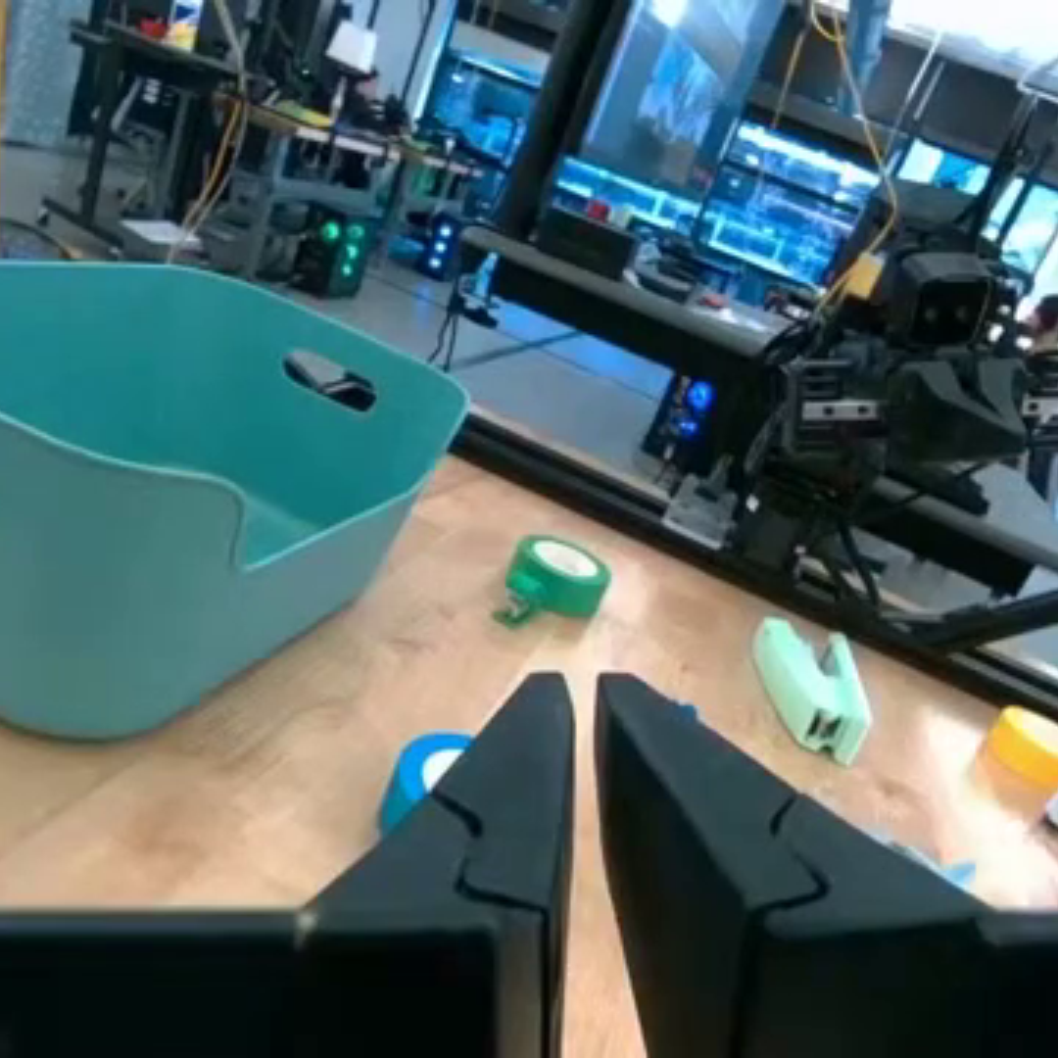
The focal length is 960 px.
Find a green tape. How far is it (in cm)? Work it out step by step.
Pixel: (565, 577)
Opposite edges: (506, 580), (609, 580)
Apparent span = 609 − 506 = 103 px
Real span ≈ 6.5 cm
Distance = focal length × real span / apparent span = 960 × 6.5 / 103 = 60.6 cm
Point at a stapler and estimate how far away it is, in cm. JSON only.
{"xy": [815, 686], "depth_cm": 55.0}
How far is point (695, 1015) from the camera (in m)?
0.072
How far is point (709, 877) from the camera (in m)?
0.067
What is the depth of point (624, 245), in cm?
121.2
